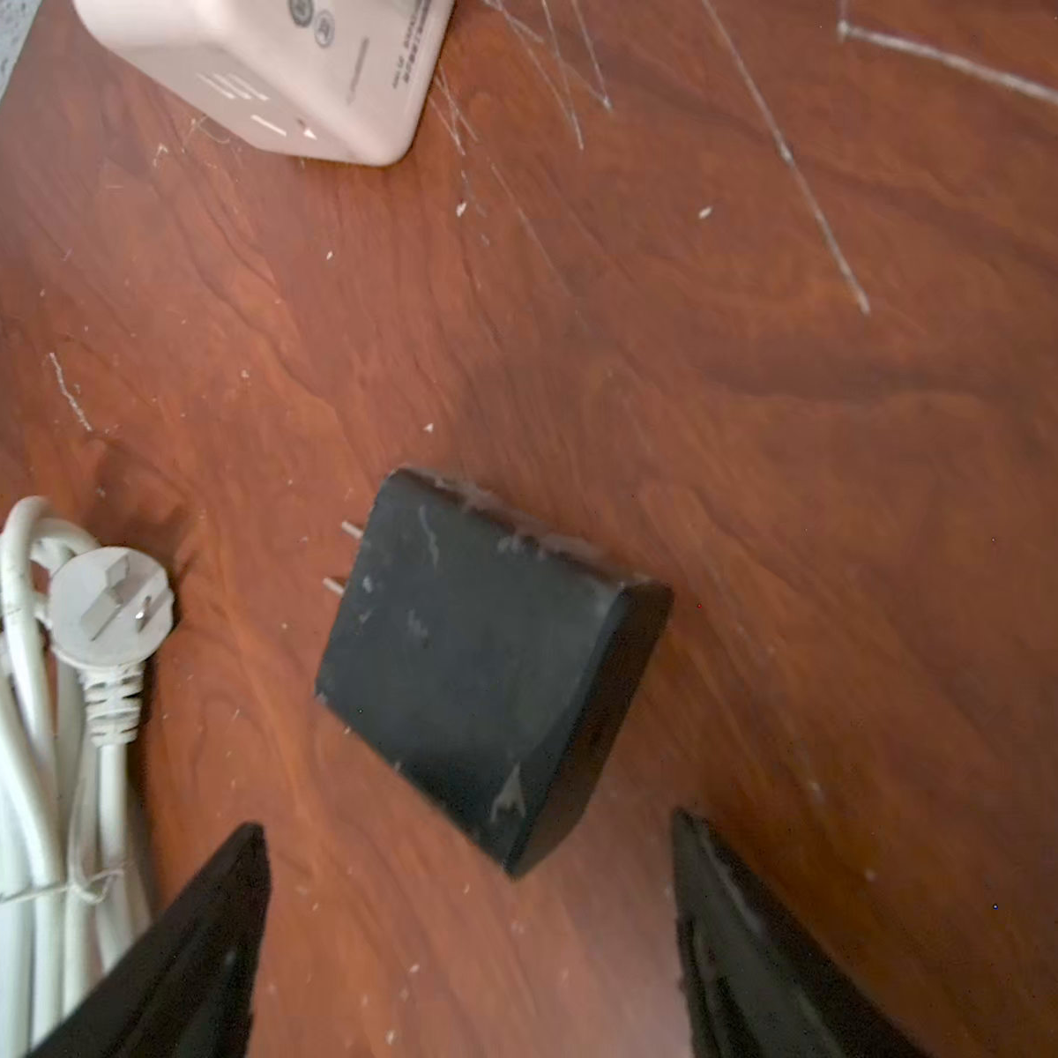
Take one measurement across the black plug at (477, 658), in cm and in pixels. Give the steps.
Actual span ≈ 4.7 cm
Endpoints: (420, 793), (536, 524)
Span in pixels = √((536 − 420)² + (793 − 524)²) = 293 px
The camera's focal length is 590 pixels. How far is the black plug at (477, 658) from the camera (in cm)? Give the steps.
Distance from the camera = focal length × actual span / span in pixels = 590 × 4.7 / 293 = 9.5 cm
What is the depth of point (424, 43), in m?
0.133
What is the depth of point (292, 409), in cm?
16.0
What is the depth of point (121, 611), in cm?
17.4
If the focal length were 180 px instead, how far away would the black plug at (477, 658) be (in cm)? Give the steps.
Distance from the camera = focal length × actual span / span in pixels = 180 × 4.7 / 293 = 2.9 cm
